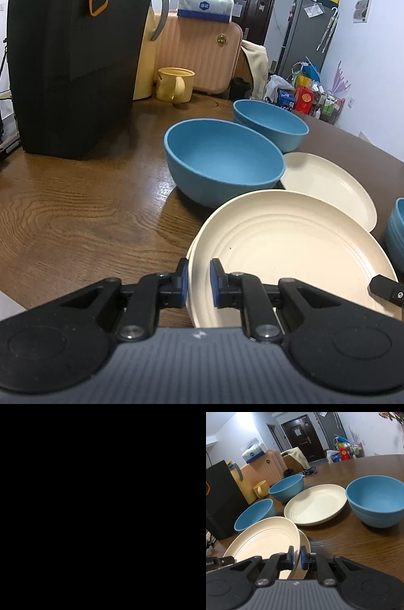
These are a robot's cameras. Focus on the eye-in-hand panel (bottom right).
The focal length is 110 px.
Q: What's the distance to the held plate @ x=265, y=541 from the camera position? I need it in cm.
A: Close to 21.1 cm.
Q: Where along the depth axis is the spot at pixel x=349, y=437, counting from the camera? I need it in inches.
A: It's 88.0 in away.
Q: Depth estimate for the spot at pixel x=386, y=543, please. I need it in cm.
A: It's 17.3 cm away.
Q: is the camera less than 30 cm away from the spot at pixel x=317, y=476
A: No.
